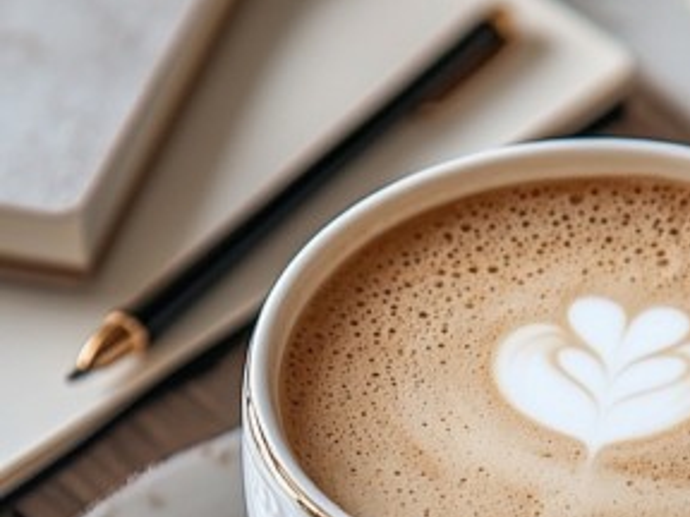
### I'd like the distance from the camera to the black pencil located at x=288, y=197. Report lengths in inches.
About 26.4in.

